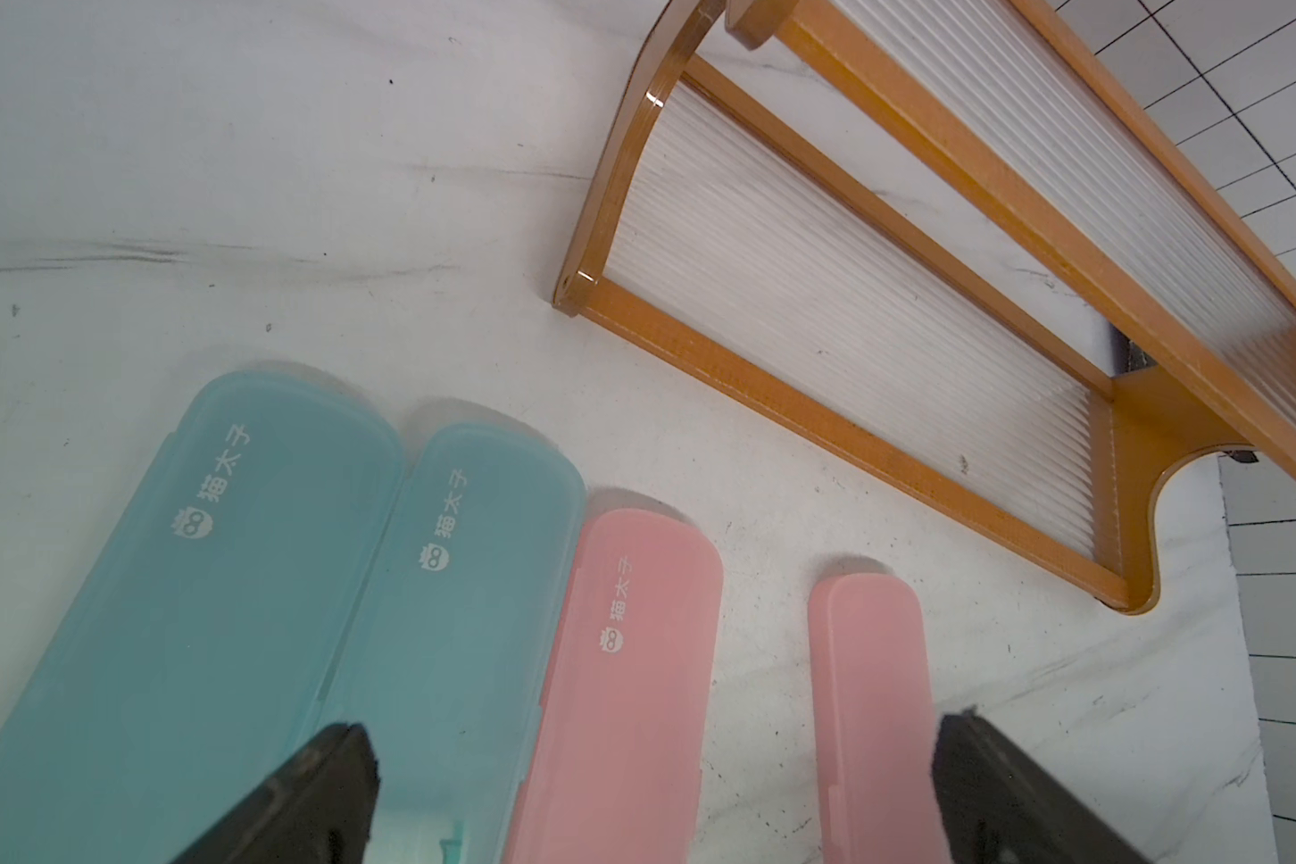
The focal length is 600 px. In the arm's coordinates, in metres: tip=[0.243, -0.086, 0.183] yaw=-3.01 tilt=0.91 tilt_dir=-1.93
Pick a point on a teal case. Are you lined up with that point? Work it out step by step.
Teal case: pixel (443, 662)
Going straight down, the gripper lands at: (419, 662)
Error right in the picture ≈ 0.008 m
Error up in the picture ≈ 0.000 m
Picture right, in the arm's axes = (cos(yaw), sin(yaw)) = (cos(-3.01), sin(-3.01)) = (-0.991, -0.131)
Picture up, in the arm's axes = (-sin(yaw), cos(yaw)) = (0.131, -0.991)
Move = error right · picture right + error up · picture up = 0.008 · (-0.991, -0.131) + 0.000 · (0.131, -0.991) = (-0.008, -0.001) m
Target = tip + move = (0.243, -0.086) + (-0.008, -0.001) = (0.235, -0.087) m
Length of the move = √((-0.008)² + (-0.001)²) = 0.008 m
Lined up (within 0.02 m)? 0.008 < 0.02, so yes
